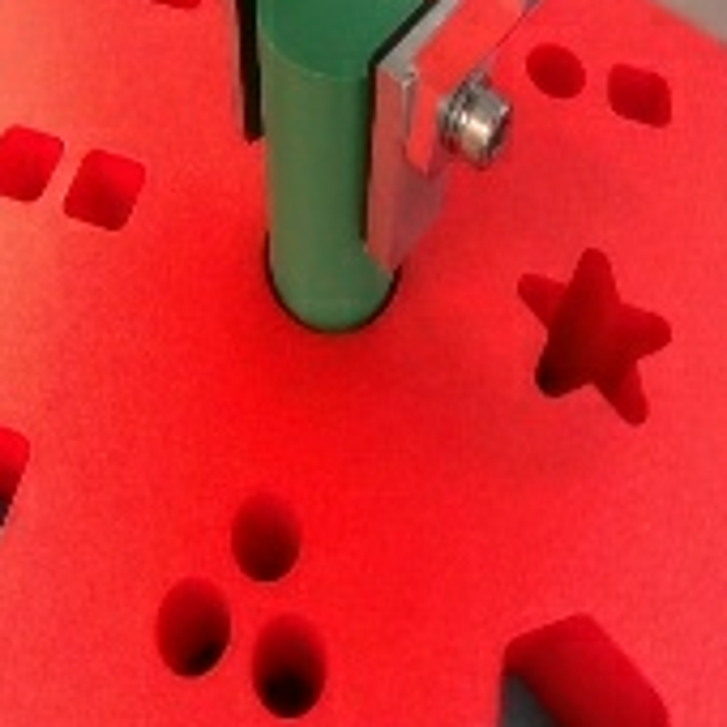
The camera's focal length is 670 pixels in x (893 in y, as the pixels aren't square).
* **sensor-to-spot at pixel [314, 245] distance:** 5.6 inches
* **the spot at pixel [2, 673] distance from viewpoint:** 4.8 inches
* **viewer distance to the spot at pixel [511, 412]:** 6.1 inches
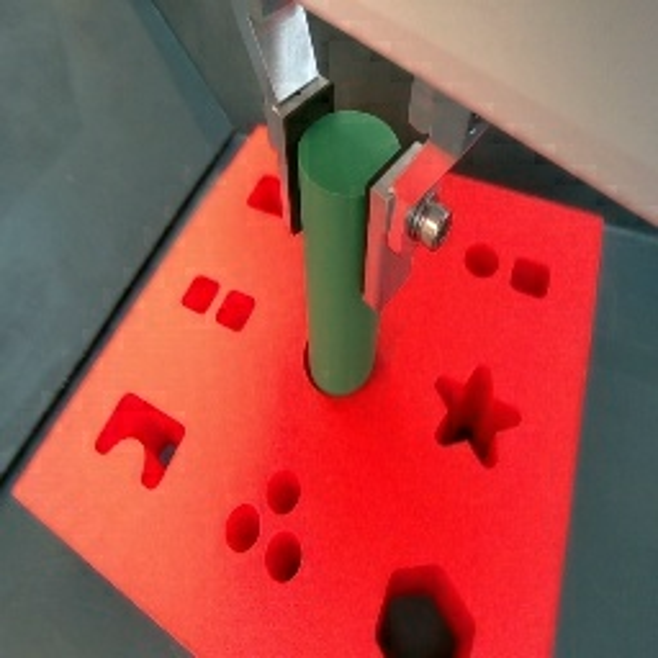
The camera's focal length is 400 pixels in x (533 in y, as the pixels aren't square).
* **sensor-to-spot at pixel [638, 479] distance:** 7.9 inches
* **the spot at pixel [350, 245] distance from viewpoint:** 5.0 inches
* **viewer distance to the spot at pixel [194, 505]:** 6.7 inches
